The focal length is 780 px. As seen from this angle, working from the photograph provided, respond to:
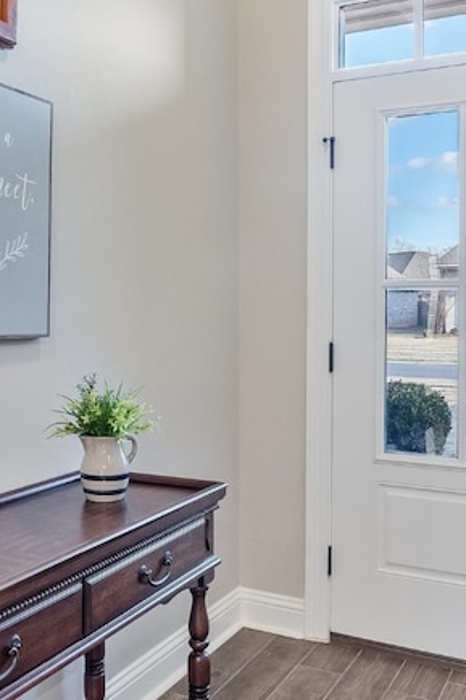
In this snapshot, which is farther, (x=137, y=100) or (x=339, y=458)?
(x=339, y=458)

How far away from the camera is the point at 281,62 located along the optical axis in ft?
9.76

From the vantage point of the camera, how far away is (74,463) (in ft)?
6.95

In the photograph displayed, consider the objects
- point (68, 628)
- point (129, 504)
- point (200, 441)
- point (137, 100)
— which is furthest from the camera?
point (200, 441)

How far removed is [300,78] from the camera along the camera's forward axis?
2940 mm

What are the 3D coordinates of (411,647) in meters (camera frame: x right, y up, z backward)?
(0.62, -1.04, -2.85)

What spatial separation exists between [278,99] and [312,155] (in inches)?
10.7

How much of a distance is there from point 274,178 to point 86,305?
114cm

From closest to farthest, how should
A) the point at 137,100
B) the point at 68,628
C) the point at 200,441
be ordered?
the point at 68,628, the point at 137,100, the point at 200,441

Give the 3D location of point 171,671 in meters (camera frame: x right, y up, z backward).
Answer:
(-0.21, -1.04, -2.56)

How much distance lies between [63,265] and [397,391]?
135cm

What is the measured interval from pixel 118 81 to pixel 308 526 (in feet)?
5.67

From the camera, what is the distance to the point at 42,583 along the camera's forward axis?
136cm

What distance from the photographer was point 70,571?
1.43 m

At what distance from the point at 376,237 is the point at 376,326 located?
0.32m

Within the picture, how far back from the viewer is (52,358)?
202 cm

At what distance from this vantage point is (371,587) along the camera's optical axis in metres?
2.90

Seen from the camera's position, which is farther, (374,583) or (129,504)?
(374,583)

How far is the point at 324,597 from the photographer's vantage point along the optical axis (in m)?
2.96

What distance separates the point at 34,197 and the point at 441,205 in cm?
149

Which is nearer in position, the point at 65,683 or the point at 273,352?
the point at 65,683

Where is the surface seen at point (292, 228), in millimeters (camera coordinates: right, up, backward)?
(219, 463, -2971)

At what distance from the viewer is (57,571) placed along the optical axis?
140 cm
